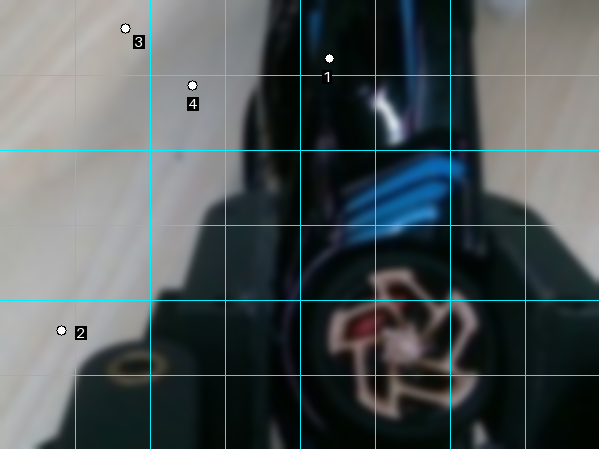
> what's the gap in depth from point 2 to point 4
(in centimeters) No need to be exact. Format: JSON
{"result_cm": 3}
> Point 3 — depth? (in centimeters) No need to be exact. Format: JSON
{"result_cm": 19}
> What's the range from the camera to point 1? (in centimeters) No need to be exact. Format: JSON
{"result_cm": 9}
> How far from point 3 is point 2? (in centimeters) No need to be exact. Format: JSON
{"result_cm": 8}
